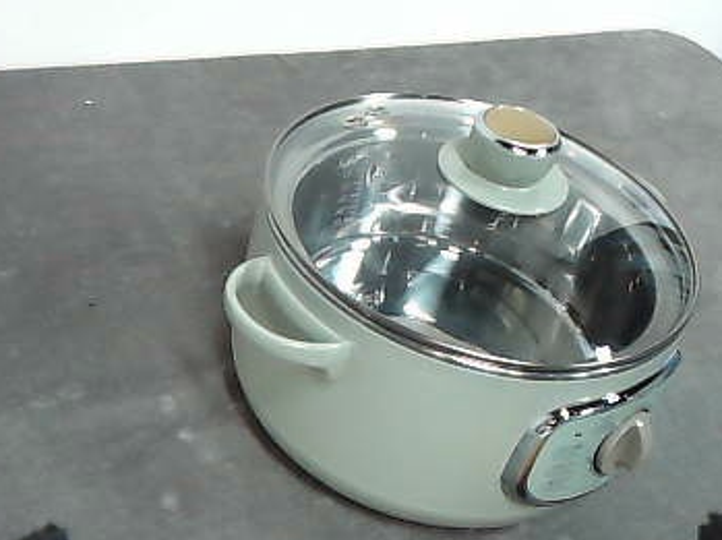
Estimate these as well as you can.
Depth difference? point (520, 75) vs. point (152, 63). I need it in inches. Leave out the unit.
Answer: 5.7
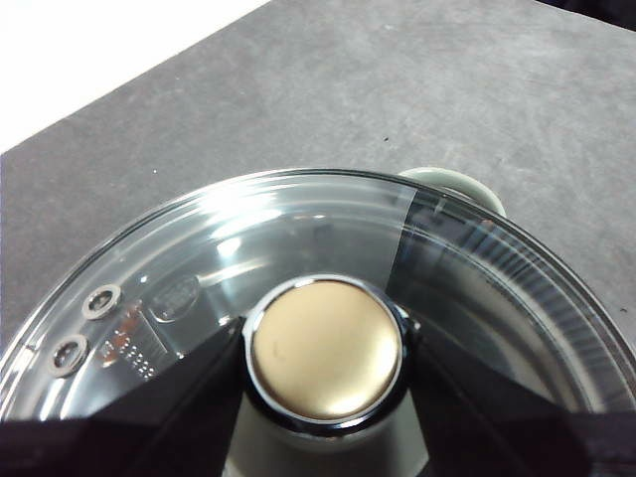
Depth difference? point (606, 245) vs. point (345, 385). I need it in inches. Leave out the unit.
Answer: 10.7
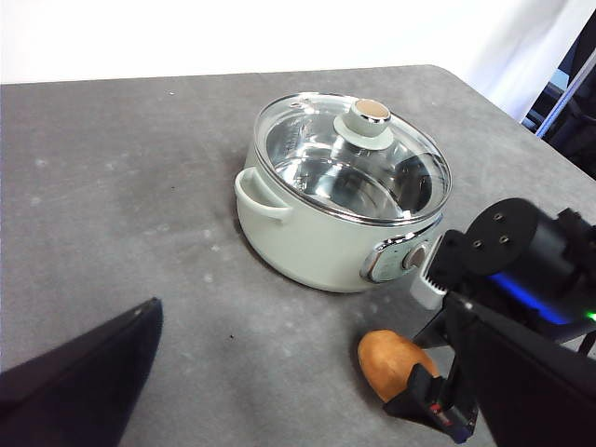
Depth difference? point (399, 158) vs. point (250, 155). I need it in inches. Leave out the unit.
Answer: 4.0
